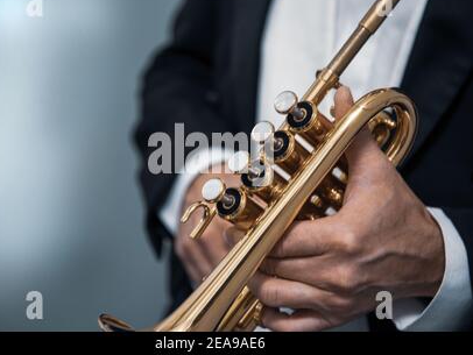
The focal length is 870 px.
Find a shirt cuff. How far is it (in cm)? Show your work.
Pixel: (185, 182)
Edge pixels: (162, 221), (213, 147)
Apparent span = √((213 − 162)² + (221 − 147)²) = 90 px
Real span ≈ 7.5 cm
Depth = focal length × real span / apparent span = 870 × 7.5 / 90 = 72.5 cm
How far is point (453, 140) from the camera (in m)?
0.617
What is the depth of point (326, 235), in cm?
52.9
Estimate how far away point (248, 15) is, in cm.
73.1
